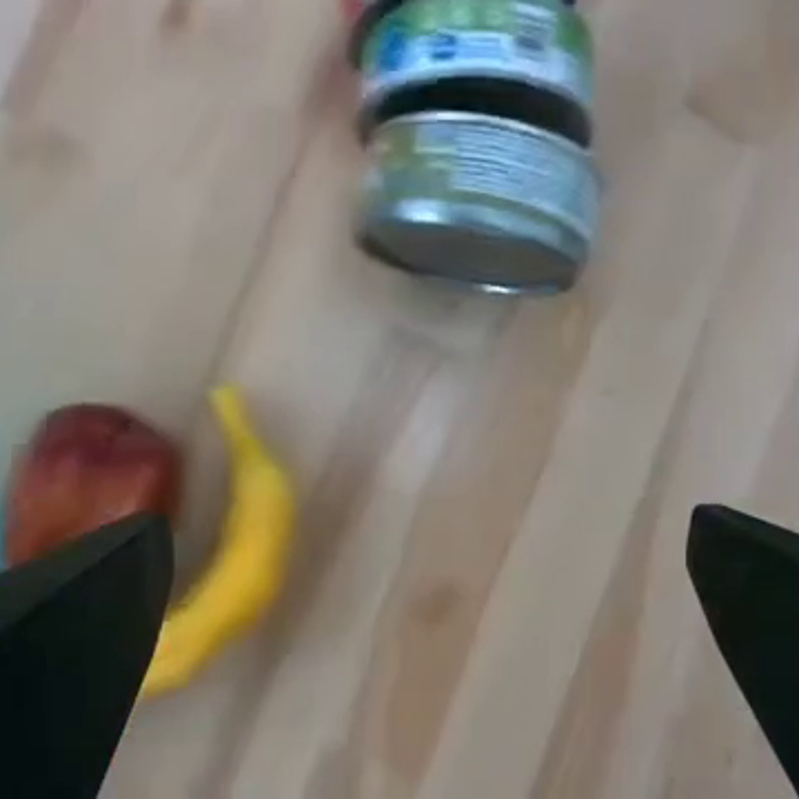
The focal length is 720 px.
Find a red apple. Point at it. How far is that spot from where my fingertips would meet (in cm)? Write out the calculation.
Where the fingertips would meet: at (439, 532), depth ≈ 11.0 cm
Red apple: at (96, 467), depth ≈ 23.0 cm
Ahead = object depth - fingertip depth = 23.0 - 11.0 = 12.0 cm
Right of the fingertips ≈ -9.9 cm
Down from the fingertips ≈ 0.0 cm
Distance = sqrt(ahead^2 + right^2 + down^2) = sqrt(12.0^2 + (-9.9)^2 + 0.0^2) = 15.6 cm
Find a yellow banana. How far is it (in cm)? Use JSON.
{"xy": [229, 598], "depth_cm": 25.1}
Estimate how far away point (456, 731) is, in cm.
29.2
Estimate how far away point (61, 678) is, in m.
0.07
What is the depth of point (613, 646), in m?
0.30
